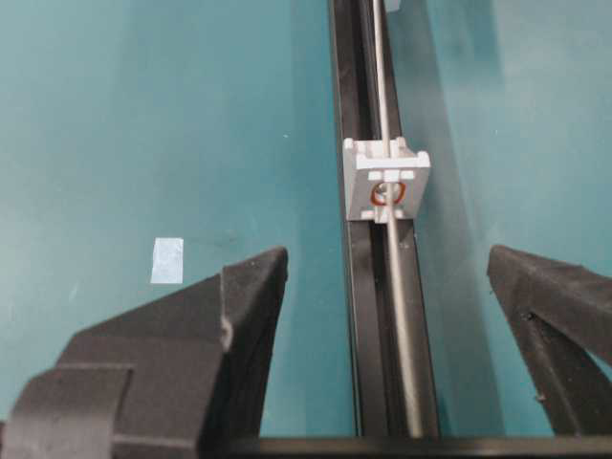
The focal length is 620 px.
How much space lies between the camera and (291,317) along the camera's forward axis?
0.677 ft

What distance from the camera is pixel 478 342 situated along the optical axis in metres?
0.203

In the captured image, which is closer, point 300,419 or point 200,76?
point 300,419

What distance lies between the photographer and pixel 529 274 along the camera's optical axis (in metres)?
0.130

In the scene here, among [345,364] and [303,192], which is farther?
[303,192]

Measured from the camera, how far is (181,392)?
7.3cm

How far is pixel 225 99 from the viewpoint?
0.827 feet

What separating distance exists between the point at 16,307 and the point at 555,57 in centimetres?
23.4

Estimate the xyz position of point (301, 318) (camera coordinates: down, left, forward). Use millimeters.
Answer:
(27, 0, 206)

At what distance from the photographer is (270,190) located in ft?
0.758

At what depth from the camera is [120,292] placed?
211 mm

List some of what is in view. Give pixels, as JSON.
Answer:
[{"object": "wire", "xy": [399, 316]}]

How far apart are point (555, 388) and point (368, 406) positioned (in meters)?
0.047

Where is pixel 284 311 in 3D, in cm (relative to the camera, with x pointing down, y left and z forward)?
(2.4, 0.6, 20.8)

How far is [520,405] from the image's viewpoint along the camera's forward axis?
19.3 cm

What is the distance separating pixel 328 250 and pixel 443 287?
0.136 feet

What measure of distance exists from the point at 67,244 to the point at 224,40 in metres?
0.112

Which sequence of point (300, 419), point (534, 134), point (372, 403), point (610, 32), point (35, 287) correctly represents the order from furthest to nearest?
point (610, 32)
point (534, 134)
point (35, 287)
point (300, 419)
point (372, 403)
